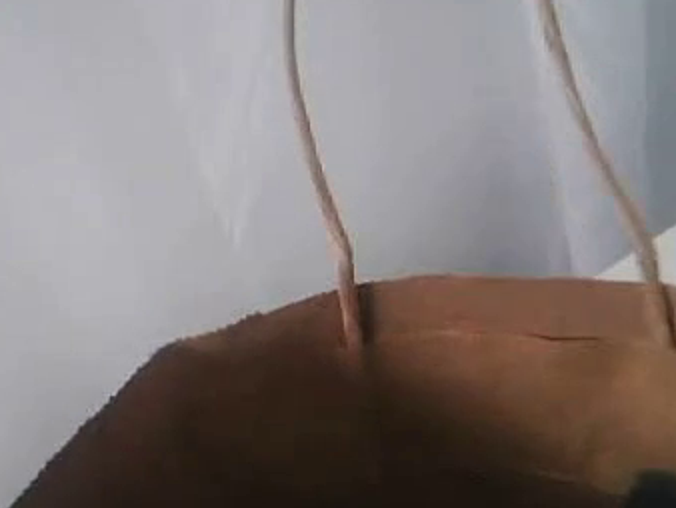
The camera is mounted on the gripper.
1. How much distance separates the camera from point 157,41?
49.3 centimetres
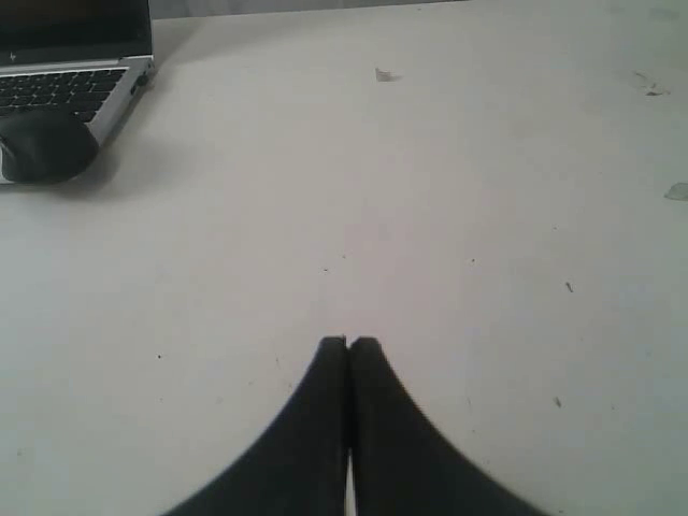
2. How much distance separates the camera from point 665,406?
24.0 centimetres
